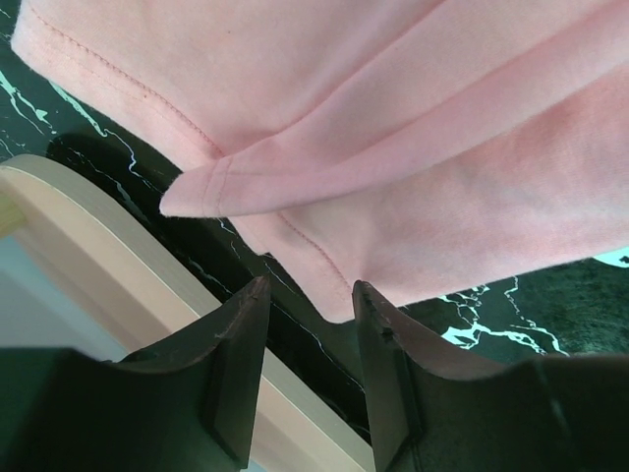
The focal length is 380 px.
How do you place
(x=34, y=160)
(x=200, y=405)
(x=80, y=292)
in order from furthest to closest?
(x=80, y=292) → (x=34, y=160) → (x=200, y=405)

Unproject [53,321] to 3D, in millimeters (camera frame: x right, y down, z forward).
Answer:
(-225, 70, 325)

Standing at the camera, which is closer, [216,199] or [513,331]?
[216,199]

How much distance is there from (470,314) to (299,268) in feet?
0.239

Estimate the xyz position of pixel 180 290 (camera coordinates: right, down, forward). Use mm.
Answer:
(-75, 28, 213)

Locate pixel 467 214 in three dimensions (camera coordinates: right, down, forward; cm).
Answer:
(4.7, -0.8, 11.9)

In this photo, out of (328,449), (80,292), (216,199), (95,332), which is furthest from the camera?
(95,332)

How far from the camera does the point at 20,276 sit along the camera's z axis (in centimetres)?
31.7

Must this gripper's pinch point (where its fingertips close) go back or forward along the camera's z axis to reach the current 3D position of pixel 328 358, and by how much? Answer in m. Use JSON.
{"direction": "forward", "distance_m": 0.087}

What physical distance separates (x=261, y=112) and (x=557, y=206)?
97 millimetres

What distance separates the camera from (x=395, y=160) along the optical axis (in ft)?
0.330

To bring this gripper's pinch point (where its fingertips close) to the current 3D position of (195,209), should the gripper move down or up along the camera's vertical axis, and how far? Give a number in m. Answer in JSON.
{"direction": "up", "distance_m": 0.029}

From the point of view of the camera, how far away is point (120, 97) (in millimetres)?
139

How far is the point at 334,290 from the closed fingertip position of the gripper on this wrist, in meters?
0.020

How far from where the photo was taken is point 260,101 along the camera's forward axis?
5.19 inches

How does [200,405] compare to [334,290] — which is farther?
[334,290]

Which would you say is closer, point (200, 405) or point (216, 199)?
point (200, 405)

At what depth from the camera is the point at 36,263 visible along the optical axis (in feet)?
1.005

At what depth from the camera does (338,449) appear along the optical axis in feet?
0.799

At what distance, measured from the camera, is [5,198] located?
240 mm

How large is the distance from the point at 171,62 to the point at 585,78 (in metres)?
0.119

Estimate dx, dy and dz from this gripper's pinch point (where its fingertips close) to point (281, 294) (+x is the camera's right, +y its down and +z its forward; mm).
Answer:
(-17, 11, 66)

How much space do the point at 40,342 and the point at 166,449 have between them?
34.0cm

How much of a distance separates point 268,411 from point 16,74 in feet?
0.820

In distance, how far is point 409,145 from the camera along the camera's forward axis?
0.098m

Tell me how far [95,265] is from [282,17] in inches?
8.07

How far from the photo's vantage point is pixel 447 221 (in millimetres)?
125
